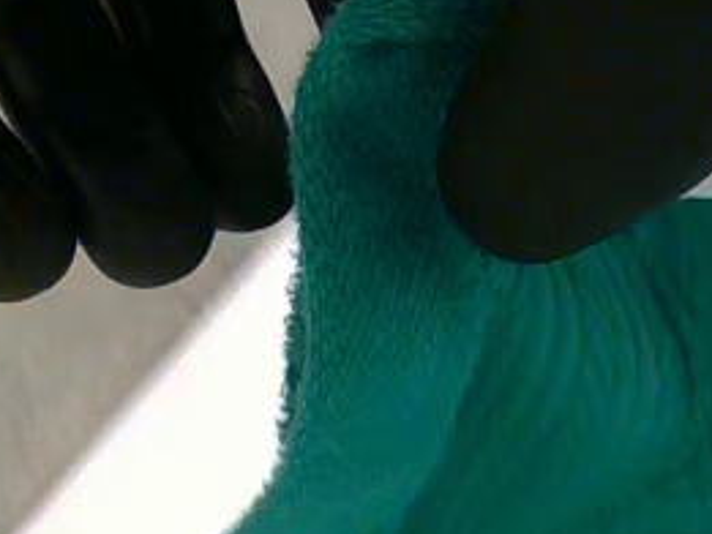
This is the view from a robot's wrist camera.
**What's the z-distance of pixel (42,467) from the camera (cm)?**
70.6

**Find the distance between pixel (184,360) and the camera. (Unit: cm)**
73.6

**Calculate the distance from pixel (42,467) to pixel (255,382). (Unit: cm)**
17.7

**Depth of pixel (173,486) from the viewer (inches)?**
23.9

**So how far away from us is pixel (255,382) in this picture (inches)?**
25.2

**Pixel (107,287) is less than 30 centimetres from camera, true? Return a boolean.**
false

